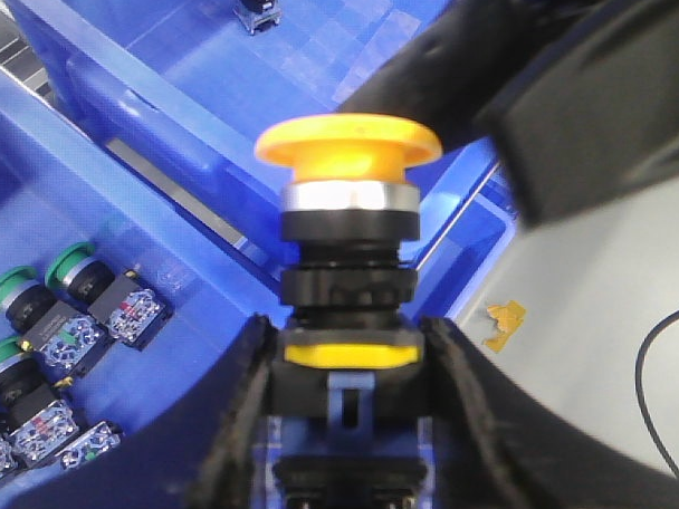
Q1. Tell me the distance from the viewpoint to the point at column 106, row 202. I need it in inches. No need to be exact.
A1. 10 in

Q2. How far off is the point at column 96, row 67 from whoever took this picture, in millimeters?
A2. 288 mm

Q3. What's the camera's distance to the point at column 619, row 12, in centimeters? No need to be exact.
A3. 8 cm

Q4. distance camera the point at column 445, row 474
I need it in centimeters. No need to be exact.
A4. 10 cm

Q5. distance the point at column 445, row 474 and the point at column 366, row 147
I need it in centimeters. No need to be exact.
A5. 6 cm

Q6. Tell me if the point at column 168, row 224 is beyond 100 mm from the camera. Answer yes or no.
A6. yes

